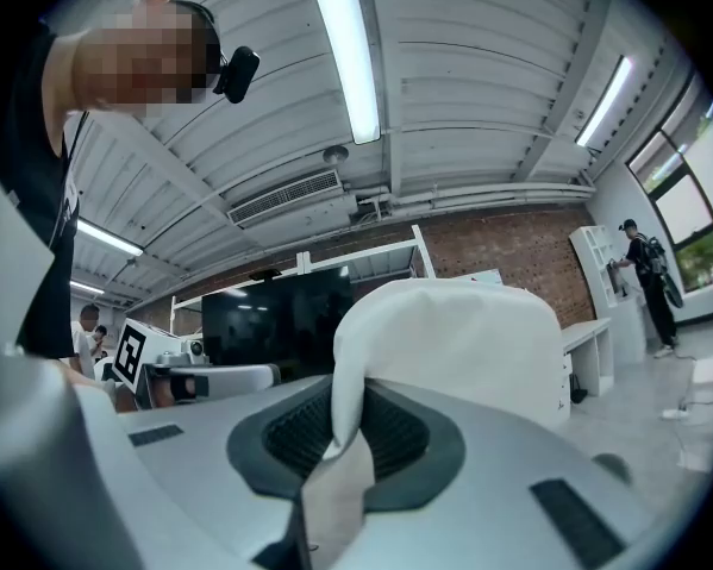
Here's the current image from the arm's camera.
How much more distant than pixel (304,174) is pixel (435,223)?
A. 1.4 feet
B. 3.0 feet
A. 1.4 feet

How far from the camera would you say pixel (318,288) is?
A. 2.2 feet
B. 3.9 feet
B. 3.9 feet

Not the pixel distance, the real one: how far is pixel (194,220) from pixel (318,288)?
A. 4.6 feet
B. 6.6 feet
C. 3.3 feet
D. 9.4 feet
B. 6.6 feet

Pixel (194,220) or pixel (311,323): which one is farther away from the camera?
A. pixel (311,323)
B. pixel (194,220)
B. pixel (194,220)

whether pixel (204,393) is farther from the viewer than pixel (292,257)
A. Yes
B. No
B. No

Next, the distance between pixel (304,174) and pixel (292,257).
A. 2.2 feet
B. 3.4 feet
B. 3.4 feet

